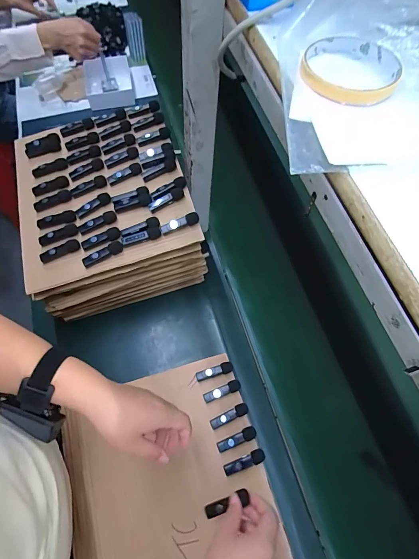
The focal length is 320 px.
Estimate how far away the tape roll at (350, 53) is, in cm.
26.8
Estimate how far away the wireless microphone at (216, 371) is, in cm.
56.7
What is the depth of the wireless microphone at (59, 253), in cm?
51.9
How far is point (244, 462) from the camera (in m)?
0.490
